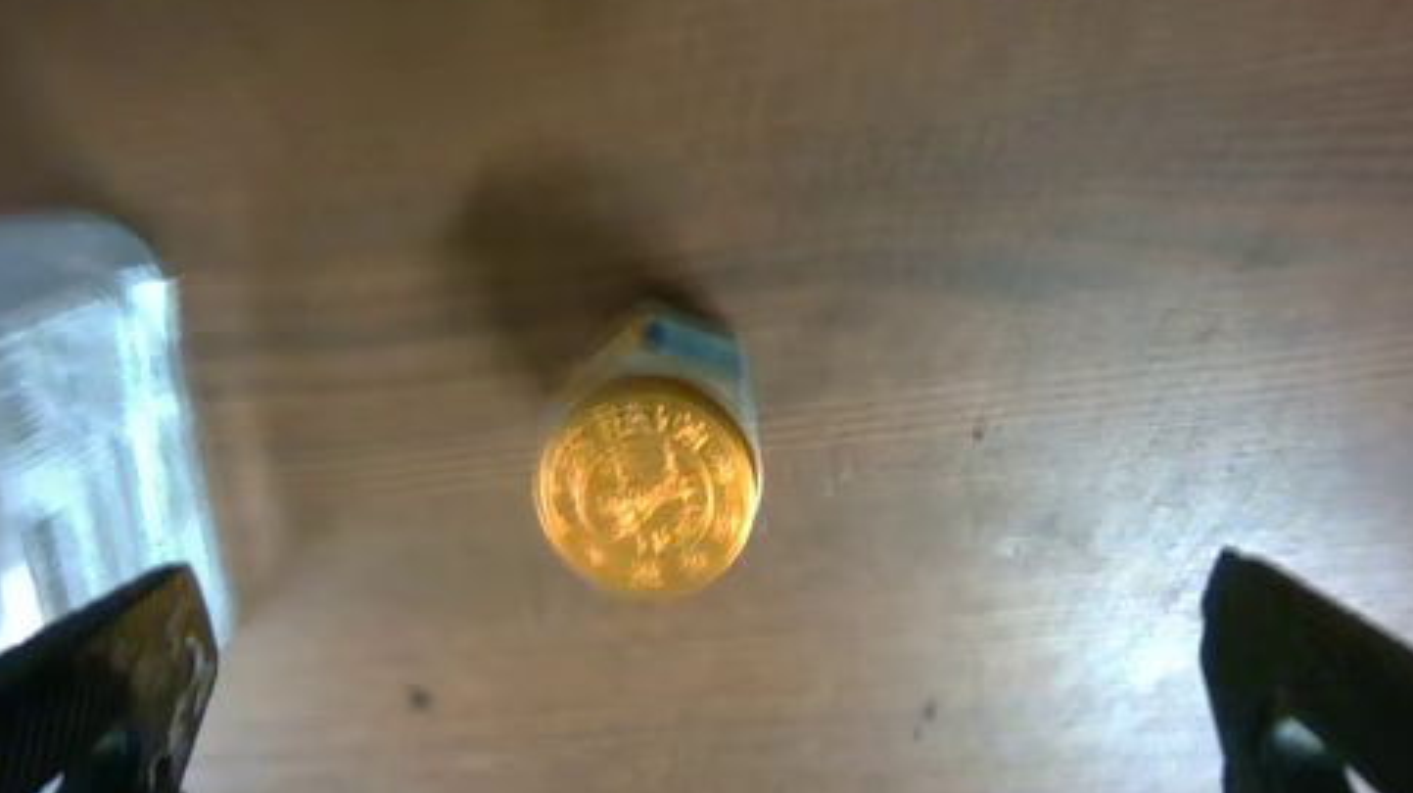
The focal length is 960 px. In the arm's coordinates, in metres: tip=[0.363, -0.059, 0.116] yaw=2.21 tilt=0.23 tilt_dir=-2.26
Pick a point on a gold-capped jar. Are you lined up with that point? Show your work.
Gold-capped jar: pixel (650, 474)
Spot straight below the gripper: (696, 381)
Offset right in the picture ≈ -0.008 m
Offset up in the picture ≈ -0.014 m
Picture right, in the arm's axes = (cos(yaw), sin(yaw)) = (cos(2.21), sin(2.21)) = (-0.597, 0.803)
Picture up, in the arm's axes = (-sin(yaw), cos(yaw)) = (-0.803, -0.597)
Move = offset right × picture right + offset up × picture up = -0.008 × (-0.597, 0.803) + (-0.014) × (-0.803, -0.597) = (0.016, 0.002) m
Goal = tip + move = (0.363, -0.059) + (0.016, 0.002) = (0.379, -0.057) m
Length of the move = √(0.016² + 0.002²) = 0.016 m
Lined up (within 0.02 m)? 0.016 < 0.02, so yes
